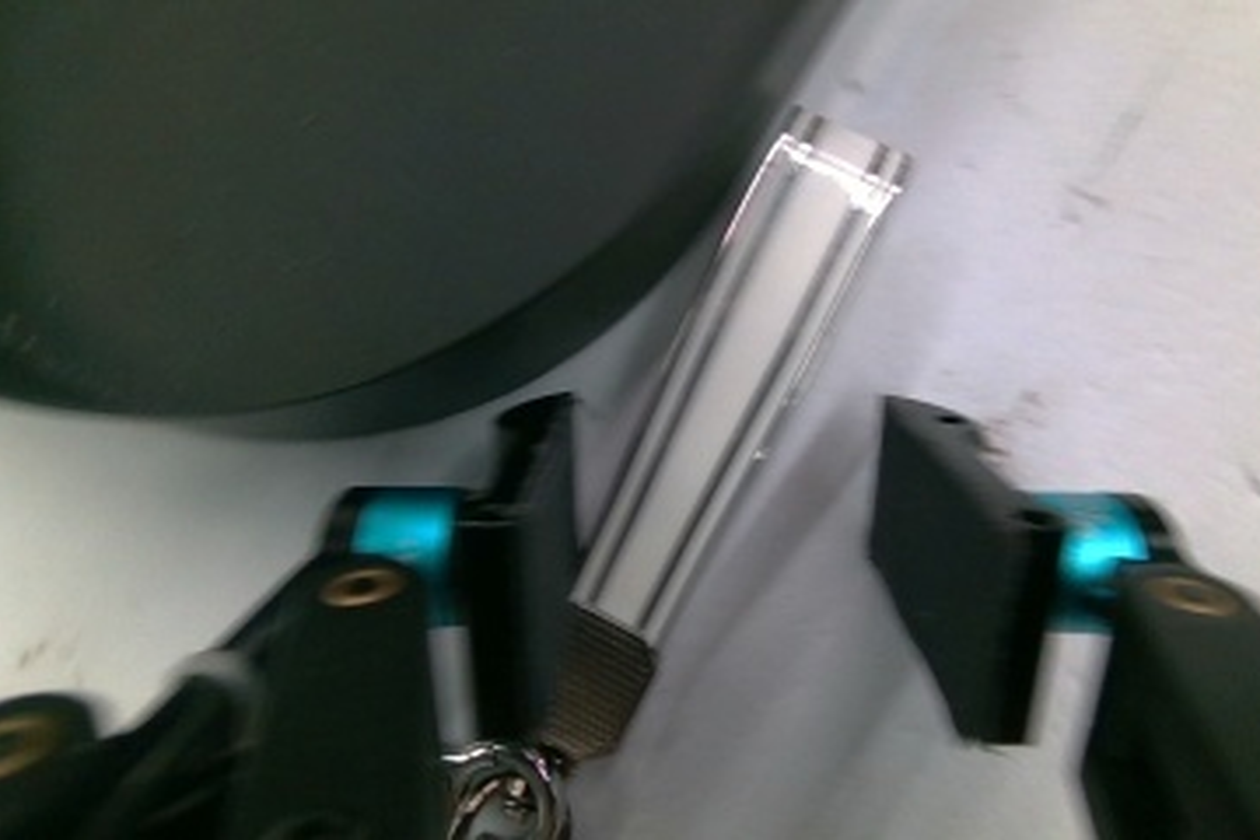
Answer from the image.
Determine the length of the silver metal bar. No need to be exact.
Answer:
8 centimetres
Ignore everything else; how wide is the silver metal bar? No need to be exact.
Answer:
2 centimetres
Tell me the distance from the viewpoint to the silver metal bar. No need to be exact.
Answer:
11 centimetres
